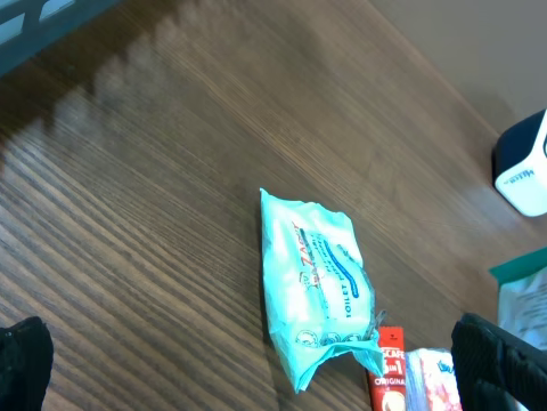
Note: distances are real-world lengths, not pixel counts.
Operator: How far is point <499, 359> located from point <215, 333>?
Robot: About 158 millimetres
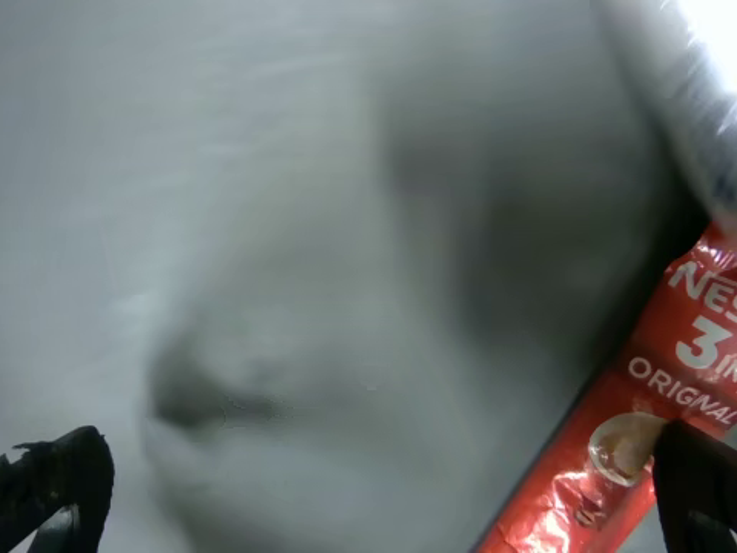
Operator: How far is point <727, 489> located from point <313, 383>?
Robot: About 79 millimetres
